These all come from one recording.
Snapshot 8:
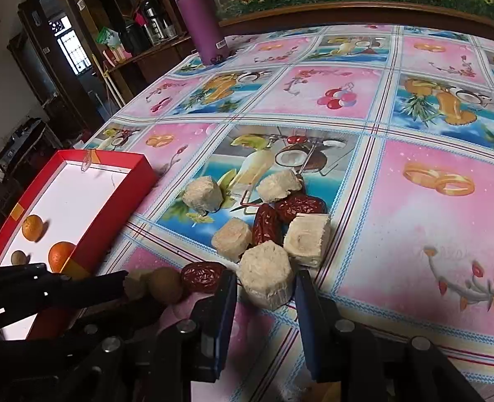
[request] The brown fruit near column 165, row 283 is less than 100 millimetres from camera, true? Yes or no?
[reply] No
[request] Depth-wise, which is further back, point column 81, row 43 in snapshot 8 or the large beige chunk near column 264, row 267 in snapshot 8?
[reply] Point column 81, row 43 in snapshot 8
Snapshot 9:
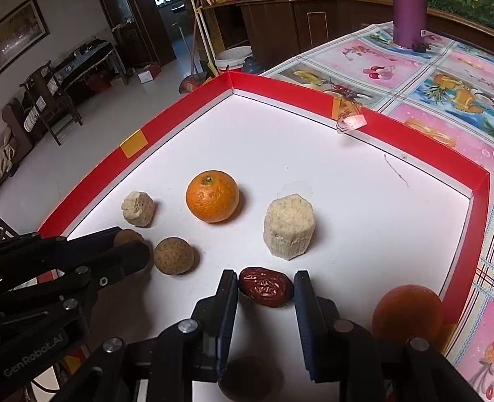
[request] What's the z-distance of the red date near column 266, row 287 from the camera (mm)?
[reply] 116 millimetres
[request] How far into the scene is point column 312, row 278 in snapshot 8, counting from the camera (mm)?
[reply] 125 millimetres
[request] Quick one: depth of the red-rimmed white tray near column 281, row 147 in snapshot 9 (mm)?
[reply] 197 millimetres
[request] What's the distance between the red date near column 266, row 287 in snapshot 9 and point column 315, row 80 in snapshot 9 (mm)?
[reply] 249 millimetres
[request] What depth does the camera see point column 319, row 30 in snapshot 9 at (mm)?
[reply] 1136 millimetres
